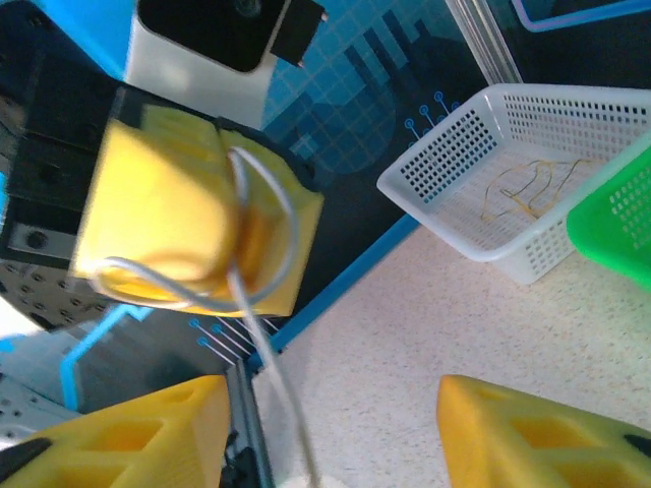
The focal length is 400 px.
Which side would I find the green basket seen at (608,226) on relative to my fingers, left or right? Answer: right
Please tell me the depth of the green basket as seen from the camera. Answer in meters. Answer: 0.392
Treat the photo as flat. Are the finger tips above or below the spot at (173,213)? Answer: below
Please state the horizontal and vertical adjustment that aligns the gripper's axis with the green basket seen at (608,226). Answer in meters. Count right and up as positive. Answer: [0.277, -0.082]
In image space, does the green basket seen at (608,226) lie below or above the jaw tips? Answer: above
